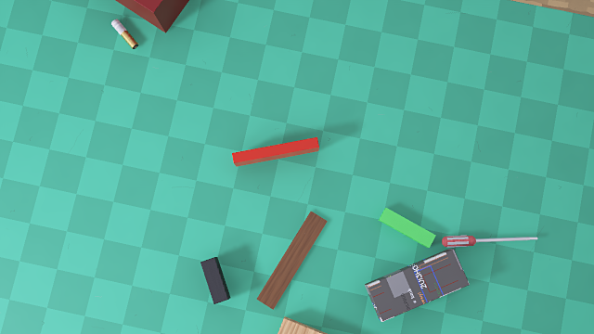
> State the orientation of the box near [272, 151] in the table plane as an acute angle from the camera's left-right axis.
11°.
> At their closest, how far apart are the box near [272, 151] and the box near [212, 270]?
115 millimeters.
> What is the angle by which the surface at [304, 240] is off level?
0°.
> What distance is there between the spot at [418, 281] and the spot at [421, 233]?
62 millimeters.
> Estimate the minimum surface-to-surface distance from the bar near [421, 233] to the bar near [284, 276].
64 millimeters.
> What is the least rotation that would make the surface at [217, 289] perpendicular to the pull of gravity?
0°.
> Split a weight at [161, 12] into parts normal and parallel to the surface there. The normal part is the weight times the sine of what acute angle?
0°.
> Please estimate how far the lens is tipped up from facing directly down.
7°.
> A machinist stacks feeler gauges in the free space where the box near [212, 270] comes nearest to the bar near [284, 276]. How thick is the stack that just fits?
32 millimeters.
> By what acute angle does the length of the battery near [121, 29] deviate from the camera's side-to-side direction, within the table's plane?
50°.
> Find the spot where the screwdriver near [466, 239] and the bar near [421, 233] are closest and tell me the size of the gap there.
10 millimeters.
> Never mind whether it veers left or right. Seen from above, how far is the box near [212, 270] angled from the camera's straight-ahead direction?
19°.
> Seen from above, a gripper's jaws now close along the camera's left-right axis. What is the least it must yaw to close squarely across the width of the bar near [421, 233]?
60°.
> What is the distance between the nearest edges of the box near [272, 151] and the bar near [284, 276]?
73 millimeters.
